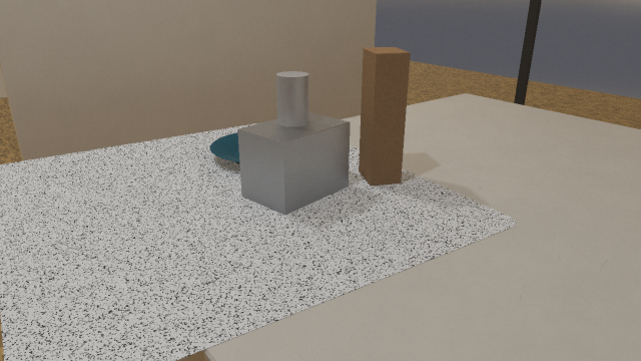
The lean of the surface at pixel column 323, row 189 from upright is 0°.
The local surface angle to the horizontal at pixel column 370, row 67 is 90°.
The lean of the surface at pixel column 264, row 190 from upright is 0°.
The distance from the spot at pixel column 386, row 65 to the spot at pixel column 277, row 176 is 16.8 cm.
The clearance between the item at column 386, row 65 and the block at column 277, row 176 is 2.5 cm.
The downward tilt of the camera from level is 22°.
